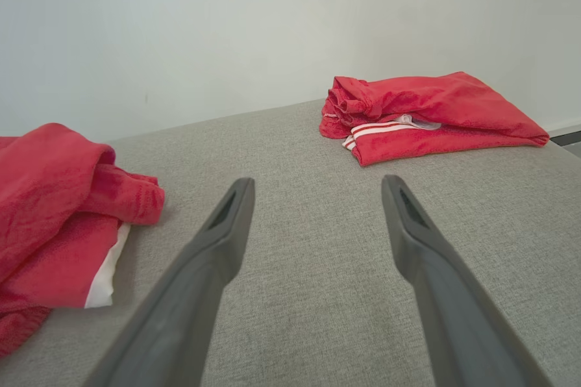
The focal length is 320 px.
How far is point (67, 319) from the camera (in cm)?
19.4
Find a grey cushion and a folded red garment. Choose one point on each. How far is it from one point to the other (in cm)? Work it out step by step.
Grey cushion: at (563, 258), depth ≈ 20.4 cm
Folded red garment: at (453, 102), depth ≈ 32.2 cm
Offset across the image ≈ 13.2 cm
Depth offset = 32.2 − 20.4 = 11.8 cm
Straight-line distance = √(offset across the image² + depth offset²) = √(13.2² + 11.8²) = 17.7 cm
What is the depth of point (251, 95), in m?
0.62
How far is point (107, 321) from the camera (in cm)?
19.2
